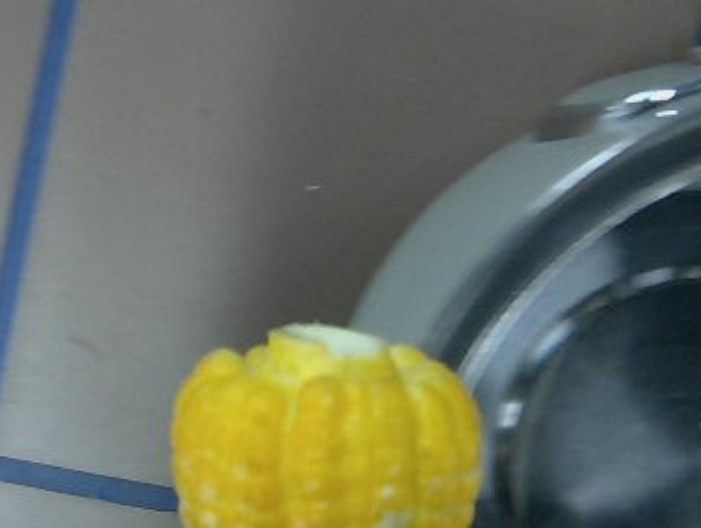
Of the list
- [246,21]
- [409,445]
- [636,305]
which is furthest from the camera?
[246,21]

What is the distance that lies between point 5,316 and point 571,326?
0.213 m

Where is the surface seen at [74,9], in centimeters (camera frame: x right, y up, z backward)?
(-10.6, 9.8, -35.8)

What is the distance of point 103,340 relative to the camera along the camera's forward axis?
1.202ft

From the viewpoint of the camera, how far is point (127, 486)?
1.213ft

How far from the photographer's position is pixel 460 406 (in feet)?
0.459

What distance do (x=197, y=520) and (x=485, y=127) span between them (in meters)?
0.264

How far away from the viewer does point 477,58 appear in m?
0.370

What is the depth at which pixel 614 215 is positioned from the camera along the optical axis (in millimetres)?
250

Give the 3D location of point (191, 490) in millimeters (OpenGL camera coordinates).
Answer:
(-23, -33, -136)

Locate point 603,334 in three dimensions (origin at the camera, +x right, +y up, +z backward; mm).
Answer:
(87, -24, -340)

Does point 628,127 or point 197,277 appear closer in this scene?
point 628,127

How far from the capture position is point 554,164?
10.23 inches

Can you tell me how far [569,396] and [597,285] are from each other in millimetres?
42

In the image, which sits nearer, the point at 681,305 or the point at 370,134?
the point at 681,305

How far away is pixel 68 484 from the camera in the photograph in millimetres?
368

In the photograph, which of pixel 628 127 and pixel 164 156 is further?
pixel 164 156

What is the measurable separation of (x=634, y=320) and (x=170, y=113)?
0.609 ft

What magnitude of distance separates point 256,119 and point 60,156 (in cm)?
7.8

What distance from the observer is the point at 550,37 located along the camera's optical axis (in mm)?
372

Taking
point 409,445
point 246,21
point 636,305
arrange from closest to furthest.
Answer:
point 409,445 < point 636,305 < point 246,21

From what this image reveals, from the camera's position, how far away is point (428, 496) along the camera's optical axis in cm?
13.4

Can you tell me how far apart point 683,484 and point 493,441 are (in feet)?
0.241
